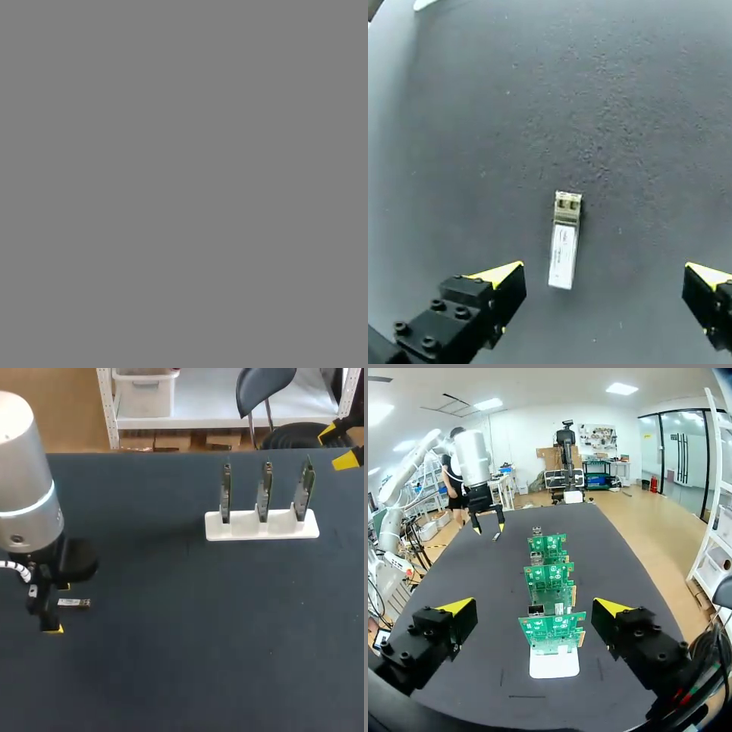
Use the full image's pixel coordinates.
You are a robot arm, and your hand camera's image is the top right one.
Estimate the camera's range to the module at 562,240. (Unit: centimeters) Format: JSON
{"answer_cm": 11.7}
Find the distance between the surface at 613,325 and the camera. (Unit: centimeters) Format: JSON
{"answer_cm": 11.4}
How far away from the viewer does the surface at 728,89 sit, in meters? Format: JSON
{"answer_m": 0.100}
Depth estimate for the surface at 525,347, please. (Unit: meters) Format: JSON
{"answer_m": 0.128}
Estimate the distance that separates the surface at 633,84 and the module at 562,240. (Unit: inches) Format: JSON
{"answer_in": 4.0}
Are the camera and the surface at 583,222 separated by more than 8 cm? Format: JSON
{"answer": true}
